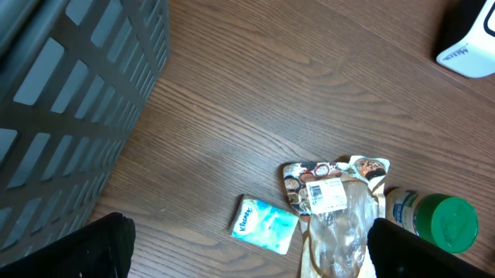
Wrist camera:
[request] Of the glossy teal tissue pack and the green-lidded jar, which is farther away from the fingertips on the gripper?
[reply] The green-lidded jar
[request] Which way across the photo must the glossy teal tissue pack be dragged so that it reaches the grey basket at <85, 47>? Answer right or left.
[reply] Left
[request] Relative to the glossy teal tissue pack, is the grey basket at <85, 47> up or down in the image?
[reply] Up
[request] With the grey basket at <85, 47> as the destination, does the glossy teal tissue pack travel closer to the camera or farther from the camera?
[reply] Closer
